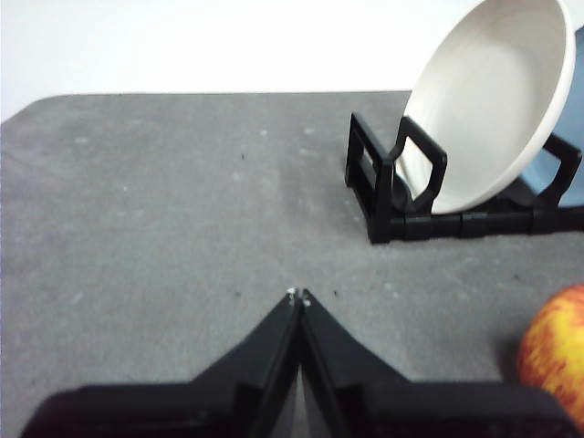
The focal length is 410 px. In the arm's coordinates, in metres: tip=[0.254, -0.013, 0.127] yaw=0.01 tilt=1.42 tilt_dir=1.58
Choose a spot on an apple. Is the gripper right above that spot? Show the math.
Apple: pixel (550, 359)
Spot straight below the gripper: below the picture
Offset right in the picture ~ 0.121 m
Offset up in the picture ~ 0.037 m
Picture right, in the arm's axes = (cos(yaw), sin(yaw)) = (cos(0.01), sin(0.01)) = (1.000, 0.010)
Picture up, in the arm's axes = (-sin(yaw), cos(yaw)) = (-0.010, 1.000)
Move = offset right * picture right + offset up * picture up = 0.121 * (1.000, 0.010) + 0.037 * (-0.010, 1.000) = (0.121, 0.038) m
New position = tip + move = (0.254, -0.013) + (0.121, 0.038) = (0.375, 0.025) m
Distance to move = sqrt(0.121**2 + 0.038**2) = 0.127 m
Lined up (within 0.02 m)? 0.127 >= 0.02, so no
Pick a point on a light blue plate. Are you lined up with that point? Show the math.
Light blue plate: pixel (538, 173)
Spot straight below the gripper: below the picture
Offset right in the picture ~ 0.249 m
Offset up in the picture ~ 0.293 m
Picture right, in the arm's axes = (cos(yaw), sin(yaw)) = (cos(0.01), sin(0.01)) = (1.000, 0.010)
Picture up, in the arm's axes = (-sin(yaw), cos(yaw)) = (-0.010, 1.000)
Move = offset right * picture right + offset up * picture up = 0.249 * (1.000, 0.010) + 0.293 * (-0.010, 1.000) = (0.246, 0.295) m
New position = tip + move = (0.254, -0.013) + (0.246, 0.295) = (0.500, 0.282) m
Distance to move = sqrt(0.246**2 + 0.295**2) = 0.384 m
Lined up (within 0.02 m)? 0.384 >= 0.02, so no
